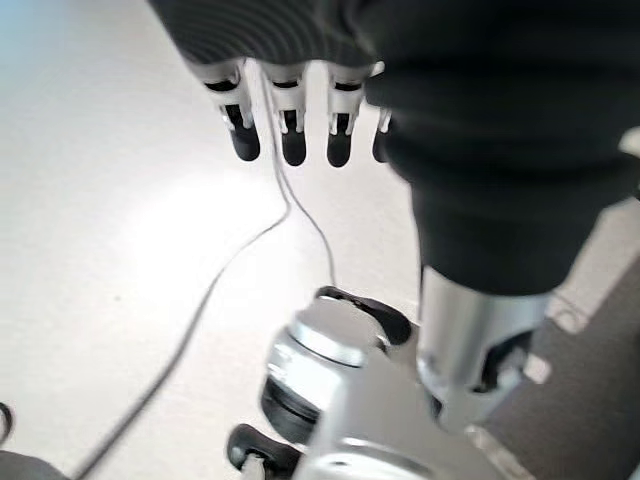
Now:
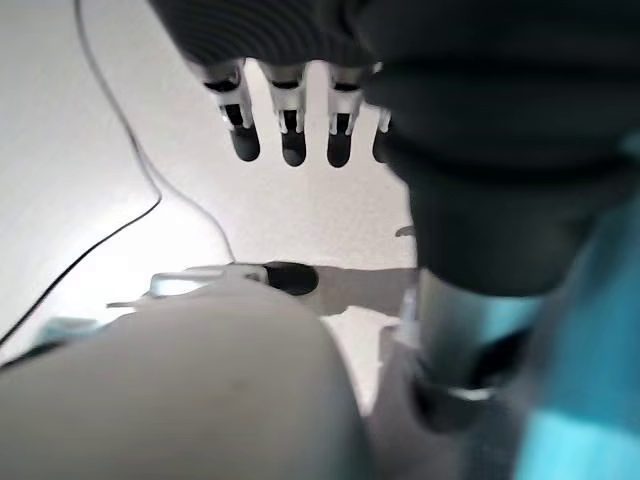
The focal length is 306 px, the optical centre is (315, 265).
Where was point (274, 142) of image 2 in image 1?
hidden
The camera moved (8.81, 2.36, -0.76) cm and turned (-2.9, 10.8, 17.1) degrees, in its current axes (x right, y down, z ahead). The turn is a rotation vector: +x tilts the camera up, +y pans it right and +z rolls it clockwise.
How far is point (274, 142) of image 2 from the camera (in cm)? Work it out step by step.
Same point in image 1: hidden, so can't triangulate
Estimated depth ≈ 65.1 cm
